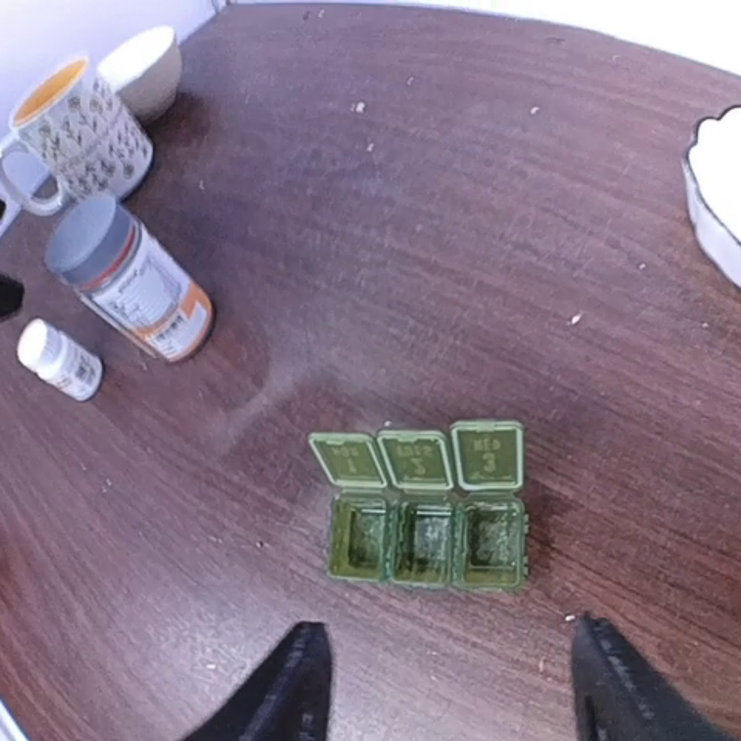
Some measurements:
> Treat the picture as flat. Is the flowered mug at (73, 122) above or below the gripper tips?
In the picture, the flowered mug at (73, 122) is above the gripper tips.
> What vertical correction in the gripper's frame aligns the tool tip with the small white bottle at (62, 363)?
Move 0.022 meters down.
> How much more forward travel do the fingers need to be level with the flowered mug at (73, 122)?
0.296 meters from the fingertips.
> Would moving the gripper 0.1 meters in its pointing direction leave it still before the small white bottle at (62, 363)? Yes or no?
yes
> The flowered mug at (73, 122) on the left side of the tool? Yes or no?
yes
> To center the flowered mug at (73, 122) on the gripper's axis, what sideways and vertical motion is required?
Shift 0.292 meters left and 0.139 meters up.
